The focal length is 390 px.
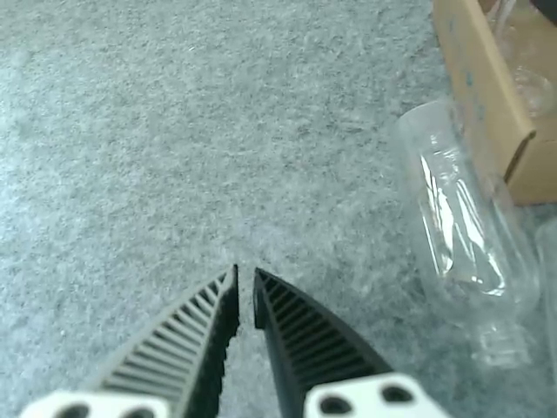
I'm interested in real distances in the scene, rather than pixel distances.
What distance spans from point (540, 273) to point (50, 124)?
0.325 meters

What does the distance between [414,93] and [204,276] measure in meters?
0.165

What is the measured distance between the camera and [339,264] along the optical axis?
19.3 cm

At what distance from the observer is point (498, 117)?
168mm

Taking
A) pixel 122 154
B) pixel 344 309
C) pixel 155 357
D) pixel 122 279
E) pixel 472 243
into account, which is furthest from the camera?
pixel 122 154

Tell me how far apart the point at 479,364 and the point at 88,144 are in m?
0.268

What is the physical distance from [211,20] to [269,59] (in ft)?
0.257

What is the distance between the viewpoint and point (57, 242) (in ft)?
0.774

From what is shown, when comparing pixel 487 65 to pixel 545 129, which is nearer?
pixel 487 65

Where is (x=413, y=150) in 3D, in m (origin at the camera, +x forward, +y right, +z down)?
(0.176, 0.061, -0.027)

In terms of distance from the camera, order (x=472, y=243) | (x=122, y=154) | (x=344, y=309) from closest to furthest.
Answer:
1. (x=472, y=243)
2. (x=344, y=309)
3. (x=122, y=154)

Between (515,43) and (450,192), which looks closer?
(450,192)

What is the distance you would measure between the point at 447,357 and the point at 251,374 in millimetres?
84

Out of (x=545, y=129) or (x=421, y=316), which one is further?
(x=545, y=129)

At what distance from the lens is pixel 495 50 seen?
0.174 meters

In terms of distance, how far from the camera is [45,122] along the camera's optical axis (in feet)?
0.986

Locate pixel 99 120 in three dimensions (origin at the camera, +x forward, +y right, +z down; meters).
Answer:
(0.288, -0.130, -0.065)

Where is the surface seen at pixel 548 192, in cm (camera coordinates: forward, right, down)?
(17.6, 12.1, -0.8)

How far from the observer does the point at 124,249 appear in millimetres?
224

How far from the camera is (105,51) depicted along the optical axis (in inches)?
13.18

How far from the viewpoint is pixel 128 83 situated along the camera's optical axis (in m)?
0.305

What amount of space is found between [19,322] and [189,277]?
97 mm

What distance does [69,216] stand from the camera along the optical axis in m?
0.245
